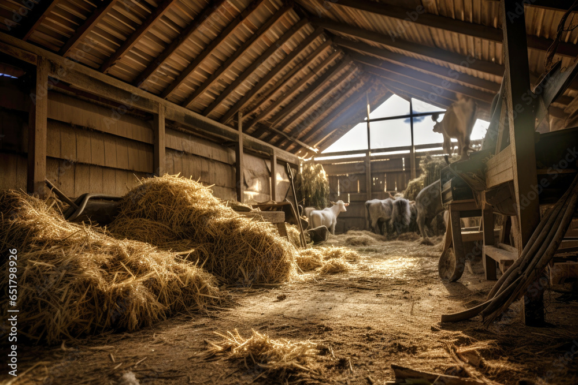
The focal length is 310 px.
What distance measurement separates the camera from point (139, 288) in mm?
2314

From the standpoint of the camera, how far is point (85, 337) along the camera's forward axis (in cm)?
201

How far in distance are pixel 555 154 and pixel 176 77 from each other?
5925mm

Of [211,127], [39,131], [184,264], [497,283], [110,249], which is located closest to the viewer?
[497,283]

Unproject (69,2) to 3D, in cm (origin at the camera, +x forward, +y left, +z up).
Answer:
(392, 276, 240)

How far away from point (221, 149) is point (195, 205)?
15.1 ft

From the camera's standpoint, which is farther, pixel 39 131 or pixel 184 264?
pixel 39 131

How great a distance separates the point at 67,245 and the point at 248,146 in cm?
679

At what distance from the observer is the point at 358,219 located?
12836 mm

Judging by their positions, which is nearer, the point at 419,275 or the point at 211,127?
the point at 419,275

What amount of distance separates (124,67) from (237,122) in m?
3.51

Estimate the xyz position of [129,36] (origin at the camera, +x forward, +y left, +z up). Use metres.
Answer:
(4.82, 2.46, 2.42)

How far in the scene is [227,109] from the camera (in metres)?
7.90

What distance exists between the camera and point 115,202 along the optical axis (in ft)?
13.2

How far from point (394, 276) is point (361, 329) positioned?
7.39 ft

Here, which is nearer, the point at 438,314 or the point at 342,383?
the point at 342,383

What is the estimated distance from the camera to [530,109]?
2.03m

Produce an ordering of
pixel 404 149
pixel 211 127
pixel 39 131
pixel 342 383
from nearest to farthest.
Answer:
pixel 342 383 < pixel 39 131 < pixel 211 127 < pixel 404 149

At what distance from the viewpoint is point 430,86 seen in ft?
27.1

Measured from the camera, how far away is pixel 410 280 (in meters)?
3.81

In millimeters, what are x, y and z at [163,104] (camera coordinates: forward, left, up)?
(6059, 2430, 1717)

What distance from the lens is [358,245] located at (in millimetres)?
8617

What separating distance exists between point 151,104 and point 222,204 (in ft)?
9.01
